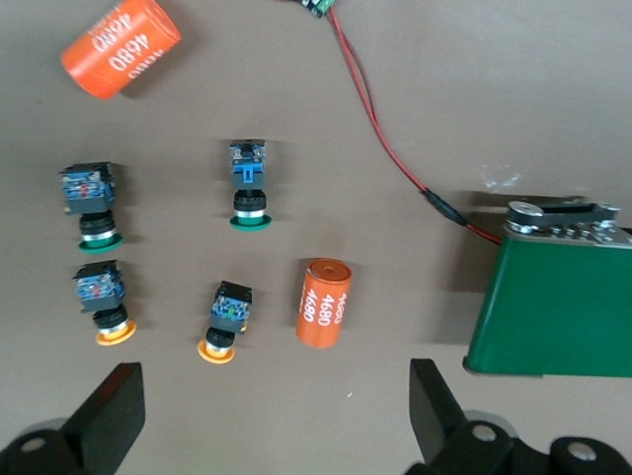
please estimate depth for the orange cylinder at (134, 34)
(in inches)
The camera is separated from the orange cylinder at (134, 34) by 13.1 in.
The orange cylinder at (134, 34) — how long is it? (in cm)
The longest side of the orange cylinder at (134, 34) is approximately 8.6 cm.
